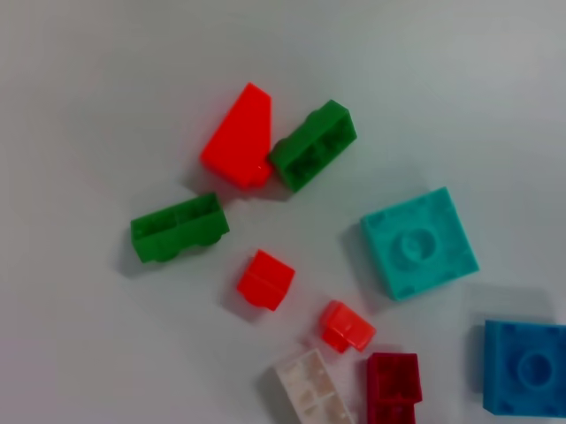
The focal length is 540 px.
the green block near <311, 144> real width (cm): 1.7
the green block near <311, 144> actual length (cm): 3.2
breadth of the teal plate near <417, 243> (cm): 3.3
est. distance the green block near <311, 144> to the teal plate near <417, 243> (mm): 51
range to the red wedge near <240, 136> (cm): 18.3
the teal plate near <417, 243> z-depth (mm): 190
